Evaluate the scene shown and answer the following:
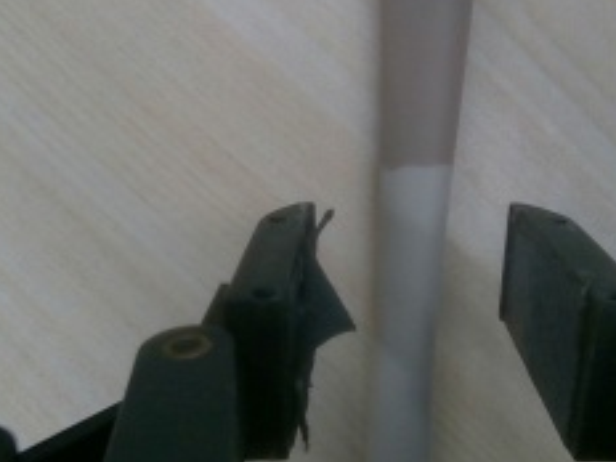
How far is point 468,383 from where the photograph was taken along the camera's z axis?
0.133 m

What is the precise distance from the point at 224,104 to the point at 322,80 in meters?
0.024

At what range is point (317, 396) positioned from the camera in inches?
5.31

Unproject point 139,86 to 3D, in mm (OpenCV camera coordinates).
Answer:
(-40, -35, 140)

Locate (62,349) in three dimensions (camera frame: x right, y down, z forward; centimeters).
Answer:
(-5.7, 2.7, 14.0)

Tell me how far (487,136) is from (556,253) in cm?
6.0

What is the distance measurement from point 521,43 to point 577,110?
2.1 cm

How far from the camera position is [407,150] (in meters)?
0.132

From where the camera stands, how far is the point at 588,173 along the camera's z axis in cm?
13.2

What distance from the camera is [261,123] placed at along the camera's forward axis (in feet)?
0.451

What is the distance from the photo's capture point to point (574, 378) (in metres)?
0.073

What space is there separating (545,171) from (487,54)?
1.24 inches

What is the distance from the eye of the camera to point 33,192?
141 millimetres

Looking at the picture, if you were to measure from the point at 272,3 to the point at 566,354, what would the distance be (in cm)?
10.4

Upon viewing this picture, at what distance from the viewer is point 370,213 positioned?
0.135 metres

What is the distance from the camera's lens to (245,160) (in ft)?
0.452

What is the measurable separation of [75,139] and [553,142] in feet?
0.373

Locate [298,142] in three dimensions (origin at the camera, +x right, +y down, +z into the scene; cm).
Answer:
(-0.2, -2.1, 13.7)
